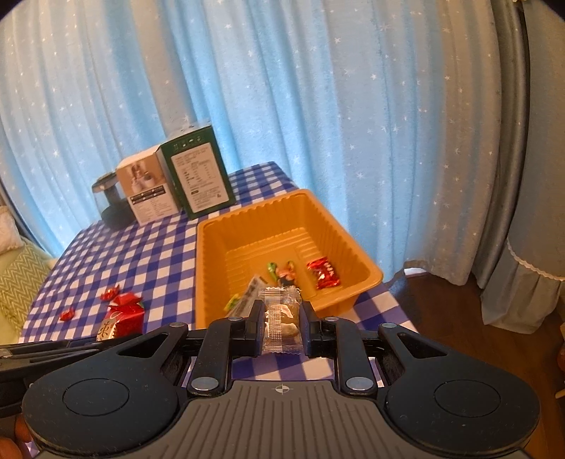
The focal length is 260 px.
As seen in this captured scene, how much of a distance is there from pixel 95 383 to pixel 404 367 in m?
0.082

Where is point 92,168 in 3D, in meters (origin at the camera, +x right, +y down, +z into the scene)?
(-0.818, -0.329, 0.899)

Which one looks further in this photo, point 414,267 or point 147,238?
point 414,267

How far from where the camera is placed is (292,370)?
0.279 metres

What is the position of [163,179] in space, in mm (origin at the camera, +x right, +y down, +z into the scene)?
(-309, -170, 631)

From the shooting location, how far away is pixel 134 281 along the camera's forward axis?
0.476 metres

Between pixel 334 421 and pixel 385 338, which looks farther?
pixel 385 338

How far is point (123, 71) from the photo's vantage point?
67.8 centimetres

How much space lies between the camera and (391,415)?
4.5 cm

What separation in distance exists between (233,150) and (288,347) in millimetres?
865

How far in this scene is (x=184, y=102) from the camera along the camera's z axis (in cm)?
70.9

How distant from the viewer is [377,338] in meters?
0.086

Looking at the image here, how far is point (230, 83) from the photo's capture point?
2.307 feet

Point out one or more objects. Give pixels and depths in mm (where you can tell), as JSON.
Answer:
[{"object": "red wrapped candy", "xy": [322, 272], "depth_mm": 374}, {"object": "small clear-wrapped snack", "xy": [283, 321]}]

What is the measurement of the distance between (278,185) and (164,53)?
0.563 metres

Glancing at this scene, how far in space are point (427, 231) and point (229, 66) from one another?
1075mm

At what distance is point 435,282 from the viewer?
1.210m

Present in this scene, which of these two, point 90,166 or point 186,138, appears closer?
point 186,138
